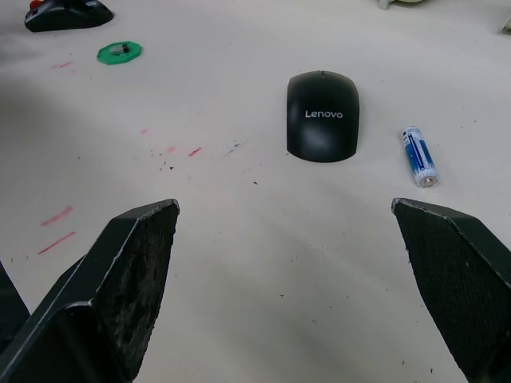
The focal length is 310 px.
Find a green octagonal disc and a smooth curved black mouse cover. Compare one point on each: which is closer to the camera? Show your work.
Green octagonal disc: pixel (121, 52), depth ≈ 34.3 cm
Smooth curved black mouse cover: pixel (323, 107), depth ≈ 22.1 cm
Compare the depths: 22.1 < 34.3
Answer: smooth curved black mouse cover
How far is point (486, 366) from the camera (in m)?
0.062
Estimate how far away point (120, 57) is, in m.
0.338
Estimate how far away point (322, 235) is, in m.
0.177
